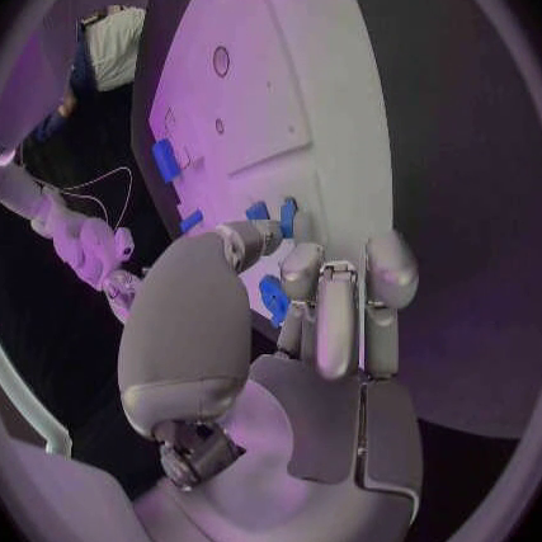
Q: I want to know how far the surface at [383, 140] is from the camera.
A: 7.8 centimetres
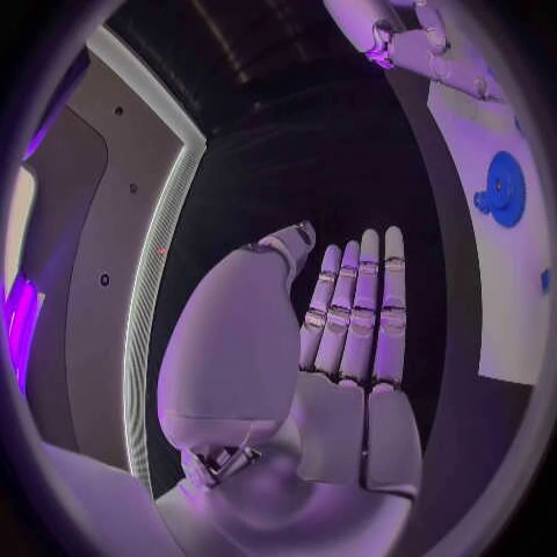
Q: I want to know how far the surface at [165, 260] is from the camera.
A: 111.0 centimetres
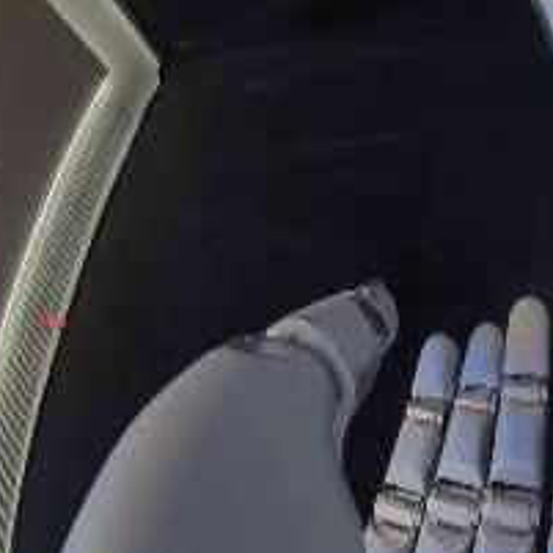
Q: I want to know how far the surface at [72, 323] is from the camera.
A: 121.2 centimetres
